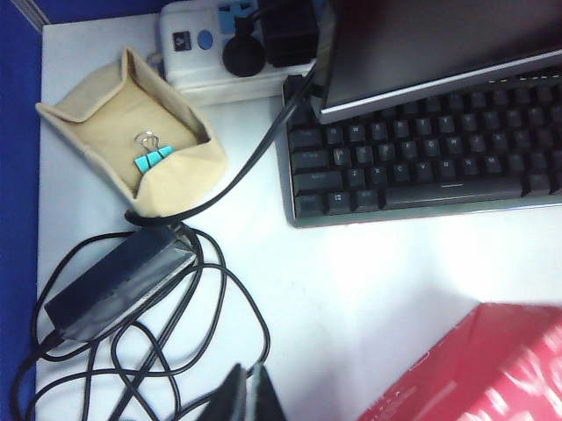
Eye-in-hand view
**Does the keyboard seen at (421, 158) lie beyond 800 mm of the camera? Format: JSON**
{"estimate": false}

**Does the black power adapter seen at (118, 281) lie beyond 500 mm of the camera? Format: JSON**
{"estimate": false}

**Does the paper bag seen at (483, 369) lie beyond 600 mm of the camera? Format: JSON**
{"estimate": false}

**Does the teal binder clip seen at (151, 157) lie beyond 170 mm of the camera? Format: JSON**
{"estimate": true}

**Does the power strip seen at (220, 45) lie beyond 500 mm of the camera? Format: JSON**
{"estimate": false}

